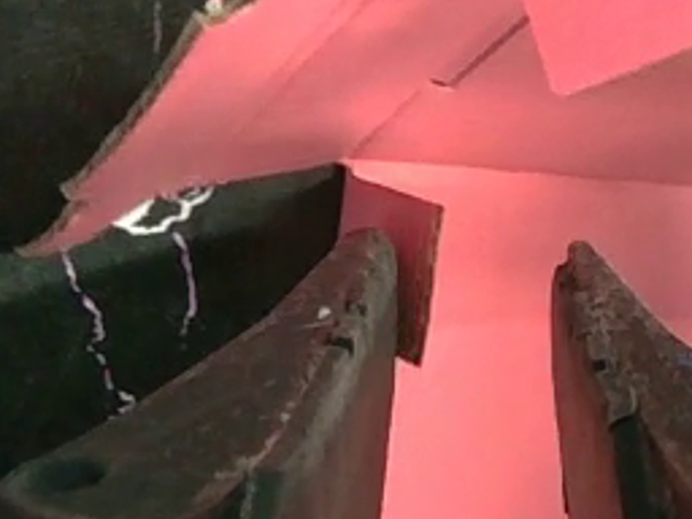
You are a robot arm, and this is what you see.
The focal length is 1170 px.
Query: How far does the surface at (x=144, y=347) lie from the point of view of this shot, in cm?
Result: approximately 15 cm
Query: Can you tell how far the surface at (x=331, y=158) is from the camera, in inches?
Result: approximately 6 in
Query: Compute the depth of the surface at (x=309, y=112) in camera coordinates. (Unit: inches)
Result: approximately 6 in
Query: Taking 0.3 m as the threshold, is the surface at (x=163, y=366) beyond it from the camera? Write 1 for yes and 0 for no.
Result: 0
